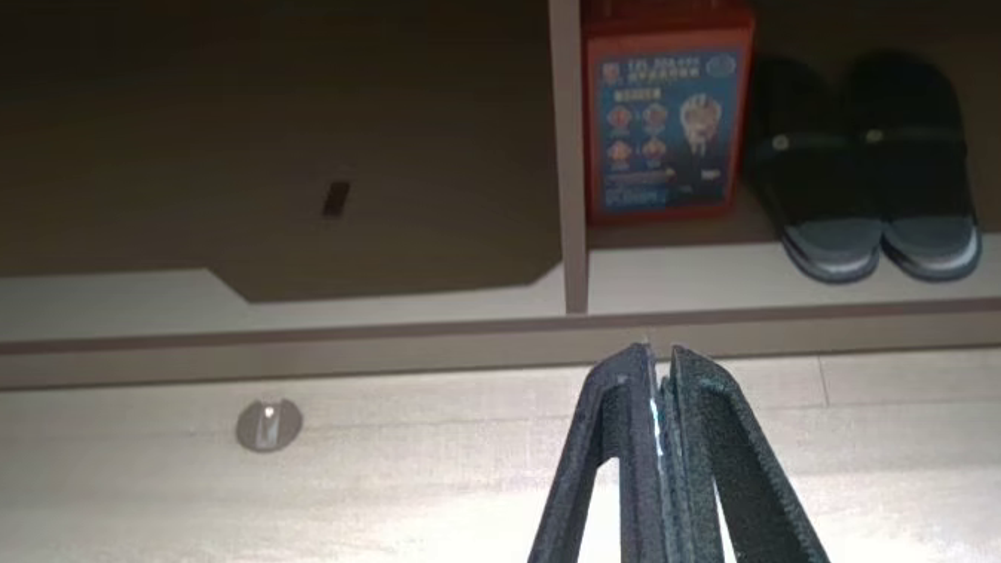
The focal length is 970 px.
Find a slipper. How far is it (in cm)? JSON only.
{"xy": [903, 106], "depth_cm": 89.2}
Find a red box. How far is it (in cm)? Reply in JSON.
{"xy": [666, 9], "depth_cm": 73.4}
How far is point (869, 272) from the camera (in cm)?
82.8
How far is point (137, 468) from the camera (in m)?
0.840
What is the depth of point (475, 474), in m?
0.825
